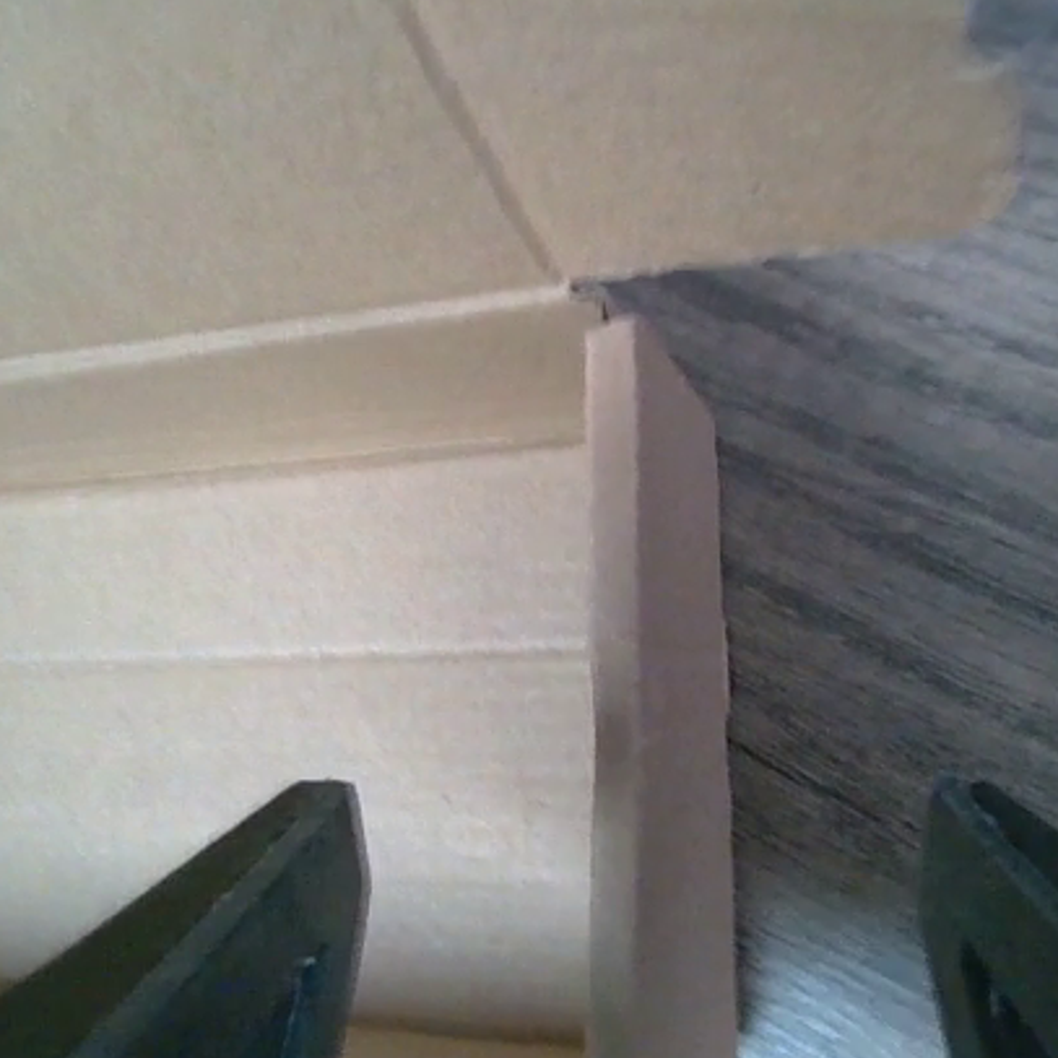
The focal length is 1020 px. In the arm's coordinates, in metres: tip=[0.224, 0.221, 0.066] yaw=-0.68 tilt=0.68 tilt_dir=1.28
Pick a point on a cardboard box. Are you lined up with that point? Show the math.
Cardboard box: pixel (253, 471)
Going straight down, the gripper lands at: (653, 838)
Gap right in the picture ≈ -0.086 m
Gap up in the picture ≈ 0.050 m
Picture right, in the arm's axes = (cos(yaw), sin(yaw)) = (cos(-0.68), sin(-0.68)) = (0.778, -0.629)
Picture up, in the arm's axes = (-sin(yaw), cos(yaw)) = (0.629, 0.778)
Move = gap right × picture right + gap up × picture up = -0.086 × (0.778, -0.629) + 0.050 × (0.629, 0.778) = (-0.035, 0.093) m
Goal = tip + move = (0.224, 0.221) + (-0.035, 0.093) = (0.189, 0.314) m
Length of the move = √((-0.035)² + 0.093²) = 0.099 m
Lined up (within 0.02 m)? 0.099 ≥ 0.02, so no
